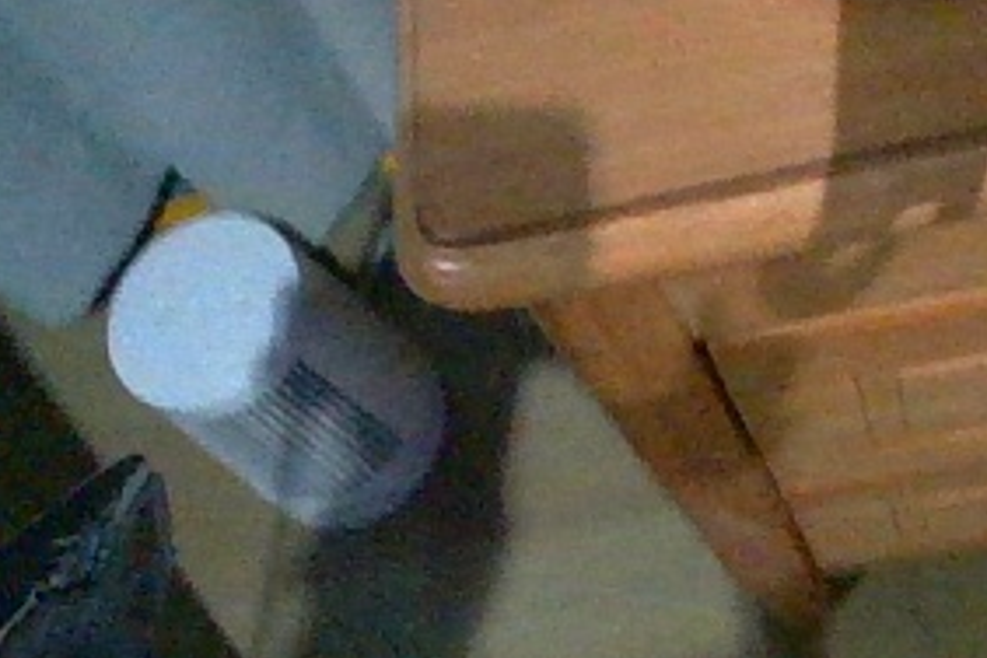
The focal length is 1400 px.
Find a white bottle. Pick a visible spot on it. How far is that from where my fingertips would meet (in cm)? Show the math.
Where the fingertips would meet: pixel (719, 521), depth ≈ 10.2 cm
White bottle: pixel (267, 369), depth ≈ 70.9 cm
Ahead = object depth - fingertip depth = 70.9 - 10.2 = 60.7 cm
Right of the fingertips ≈ -17.6 cm
Down from the fingertips ≈ 5.1 cm
Total distance = √(ahead² + right² + down²) = √(60.7² + (-17.6)² + 5.1²) = 63.4 cm
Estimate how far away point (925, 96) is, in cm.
30.3
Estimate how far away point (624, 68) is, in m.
0.328
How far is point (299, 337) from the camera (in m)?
0.721
